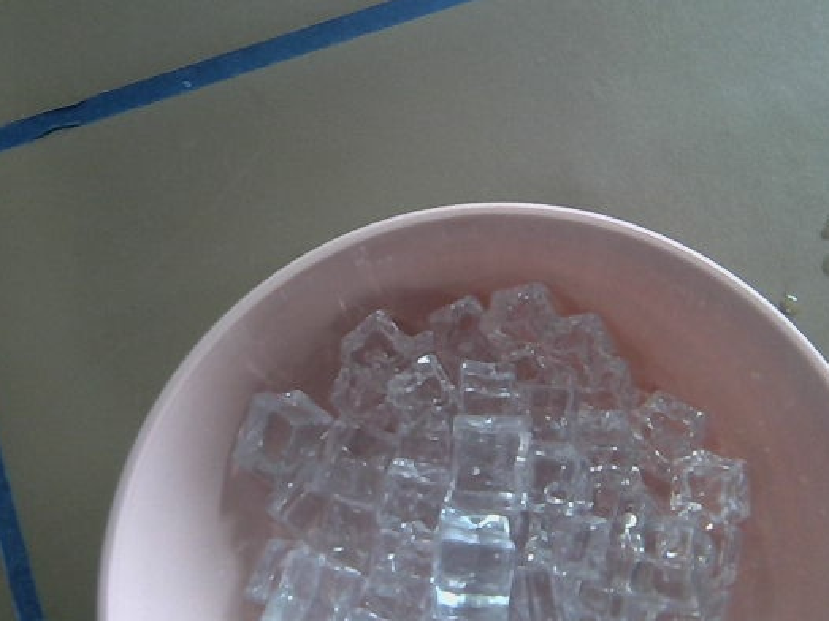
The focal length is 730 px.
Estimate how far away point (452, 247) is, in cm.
20.7
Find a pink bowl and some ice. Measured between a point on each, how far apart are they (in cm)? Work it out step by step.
Pink bowl: pixel (699, 335), depth ≈ 21.2 cm
Ice: pixel (284, 425), depth ≈ 24.3 cm
Offset in the image plane ≈ 12.9 cm
Depth offset = 24.3 - 21.2 = 3.1 cm
Straight-line distance = √(offset in the image plane² + depth offset²) = √(12.9² + 3.1²) = 13.3 cm
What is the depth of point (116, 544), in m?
0.186
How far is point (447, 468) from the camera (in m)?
0.236
